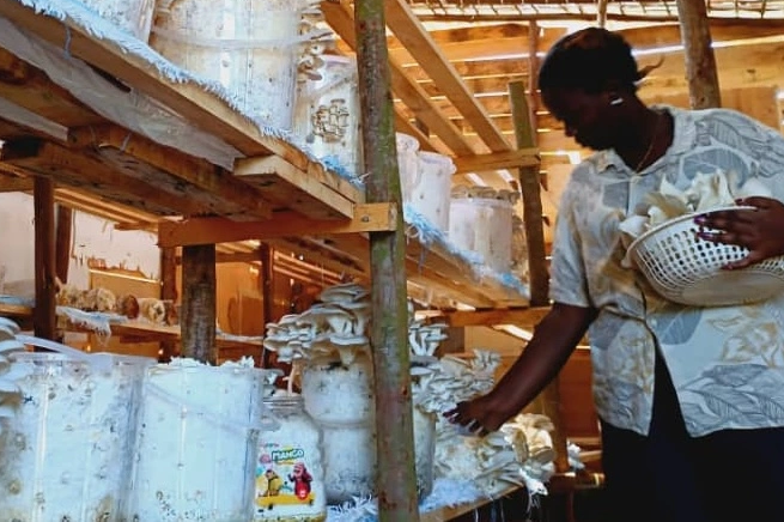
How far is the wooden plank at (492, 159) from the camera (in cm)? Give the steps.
Opposite edges: (455, 167), (540, 155)
Real size ≈ 34.0 cm
Size in the image = √((540 − 455)² + (167 − 155)²) = 86 px
Focal length ≈ 860 px
Distance = focal length × real size ÷ size in the image = 860 × 34.0 ÷ 86 = 340.0 cm
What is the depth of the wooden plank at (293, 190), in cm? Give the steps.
Opposite edges: (240, 158), (344, 218)
Real size ≈ 20.0 cm
Size in the image = √((344 − 240)² + (218 − 158)²) = 120 px
Distance = focal length × real size ÷ size in the image = 860 × 20.0 ÷ 120 = 143.3 cm
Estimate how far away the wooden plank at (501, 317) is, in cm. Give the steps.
Opposite edges: (441, 316), (545, 314)
Real size ≈ 38.7 cm
Size in the image = √((545 − 441)² + (316 − 314)²) = 104 px
Distance = focal length × real size ÷ size in the image = 860 × 38.7 ÷ 104 = 320.0 cm
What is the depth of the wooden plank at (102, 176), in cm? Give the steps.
Opposite edges: (3, 145), (207, 209)
Real size ≈ 34.7 cm
Size in the image = √((207 − 3)² + (209 − 145)²) = 214 px
Distance = focal length × real size ÷ size in the image = 860 × 34.7 ÷ 214 = 139.4 cm
